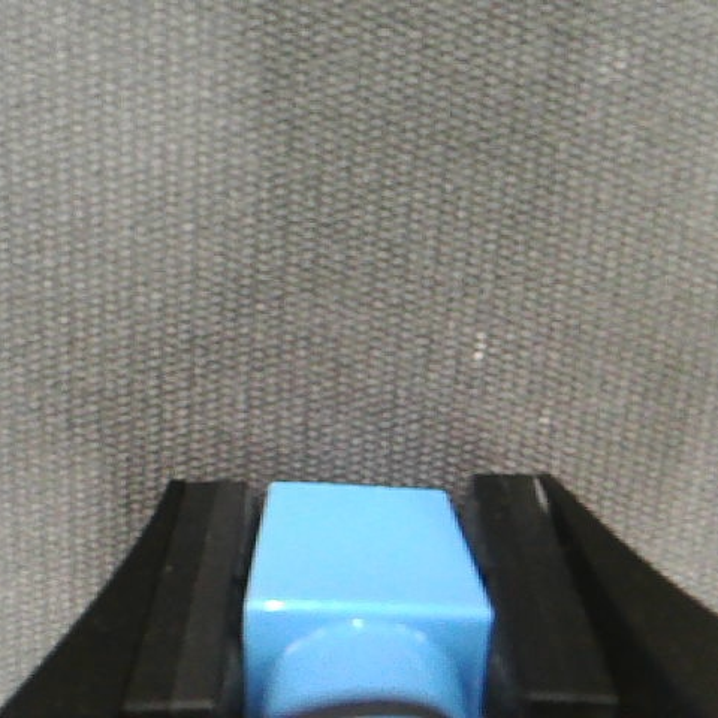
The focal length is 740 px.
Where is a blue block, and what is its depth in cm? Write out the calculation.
Pixel: (368, 612)
Endpoints: (246, 600), (488, 600)
Size in the image = 488 - 246 = 242 px
Real size ≈ 2.8 cm
Depth = focal length × real size / size in the image = 740 × 2.8 / 242 = 8.6 cm
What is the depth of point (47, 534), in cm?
12.6
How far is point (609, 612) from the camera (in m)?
0.080
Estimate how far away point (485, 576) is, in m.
0.092
